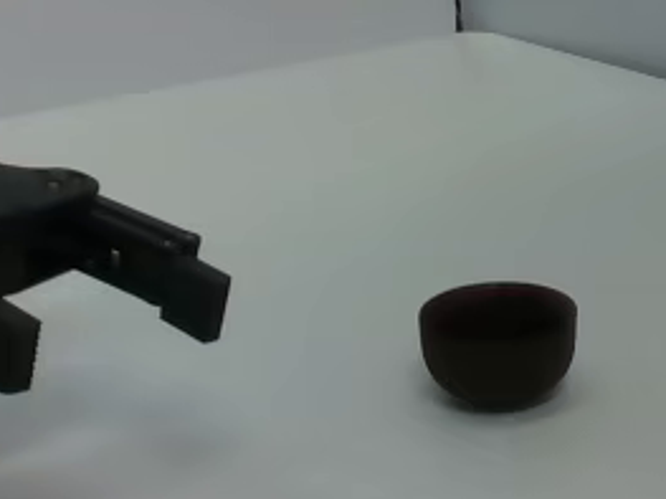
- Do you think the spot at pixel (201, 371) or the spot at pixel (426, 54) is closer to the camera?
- The spot at pixel (201, 371)
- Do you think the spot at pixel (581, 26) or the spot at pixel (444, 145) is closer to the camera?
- The spot at pixel (444, 145)
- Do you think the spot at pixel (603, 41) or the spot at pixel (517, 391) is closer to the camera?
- The spot at pixel (517, 391)
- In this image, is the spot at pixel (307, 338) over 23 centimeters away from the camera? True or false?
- True
